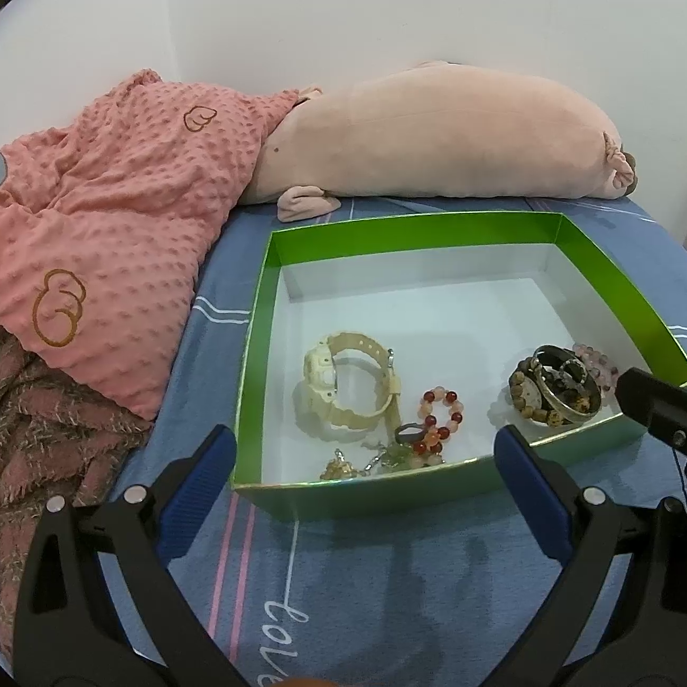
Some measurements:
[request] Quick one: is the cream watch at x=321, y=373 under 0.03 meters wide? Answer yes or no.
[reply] no
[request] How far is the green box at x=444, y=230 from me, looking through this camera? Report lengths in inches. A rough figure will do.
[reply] That's 10 inches.
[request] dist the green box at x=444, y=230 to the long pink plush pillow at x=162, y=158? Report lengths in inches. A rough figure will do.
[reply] Approximately 13 inches.
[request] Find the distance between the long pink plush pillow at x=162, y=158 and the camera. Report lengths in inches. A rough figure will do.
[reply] Around 11 inches.
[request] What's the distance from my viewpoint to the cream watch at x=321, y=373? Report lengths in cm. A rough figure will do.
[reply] Approximately 19 centimeters.
